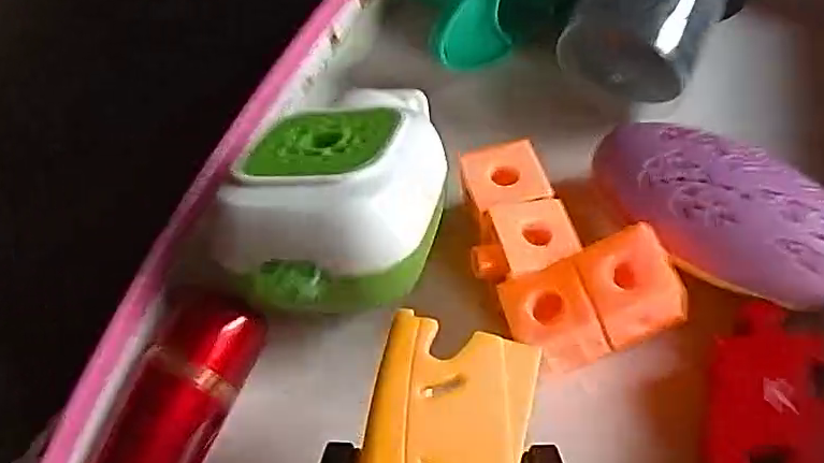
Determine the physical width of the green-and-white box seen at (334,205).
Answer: 5.2 centimeters.
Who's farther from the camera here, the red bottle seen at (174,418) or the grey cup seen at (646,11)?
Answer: The grey cup.
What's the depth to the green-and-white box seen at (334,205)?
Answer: 13.6 centimeters.
